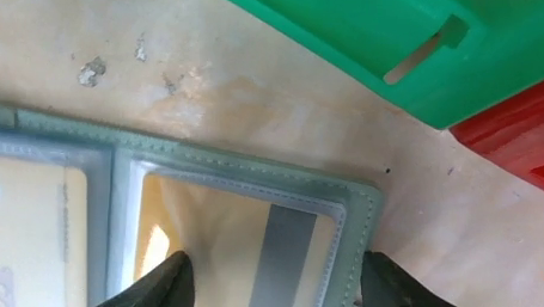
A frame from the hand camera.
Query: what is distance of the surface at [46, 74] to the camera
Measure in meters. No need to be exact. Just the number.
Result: 0.14
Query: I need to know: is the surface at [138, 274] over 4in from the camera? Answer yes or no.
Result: Yes.
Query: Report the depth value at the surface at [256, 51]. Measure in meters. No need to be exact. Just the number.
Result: 0.13
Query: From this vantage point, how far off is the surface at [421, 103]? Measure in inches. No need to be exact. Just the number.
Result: 4
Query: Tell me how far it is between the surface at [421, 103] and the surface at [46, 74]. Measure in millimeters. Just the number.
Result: 98
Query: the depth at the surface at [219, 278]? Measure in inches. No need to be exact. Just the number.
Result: 6
